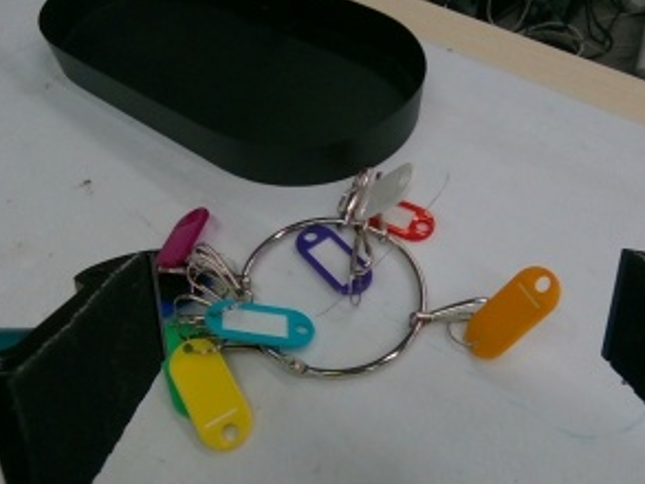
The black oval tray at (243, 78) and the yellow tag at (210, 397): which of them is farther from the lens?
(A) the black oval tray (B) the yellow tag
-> A
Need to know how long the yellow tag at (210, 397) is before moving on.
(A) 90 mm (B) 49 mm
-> B
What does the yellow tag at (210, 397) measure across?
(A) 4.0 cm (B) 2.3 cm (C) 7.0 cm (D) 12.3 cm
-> B
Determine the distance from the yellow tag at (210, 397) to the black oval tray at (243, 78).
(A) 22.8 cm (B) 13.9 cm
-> A
